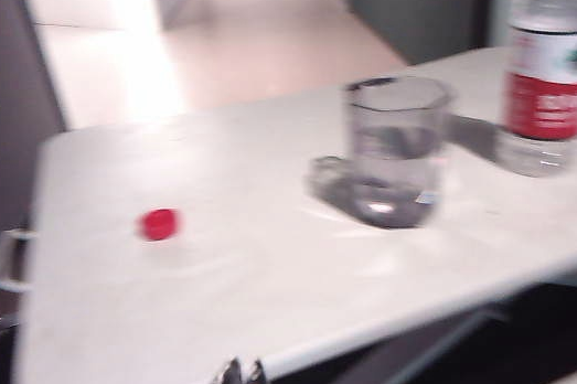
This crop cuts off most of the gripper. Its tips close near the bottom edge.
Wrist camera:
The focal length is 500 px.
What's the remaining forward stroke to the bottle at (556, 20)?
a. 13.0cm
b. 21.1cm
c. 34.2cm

c.

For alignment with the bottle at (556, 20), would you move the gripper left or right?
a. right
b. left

a.

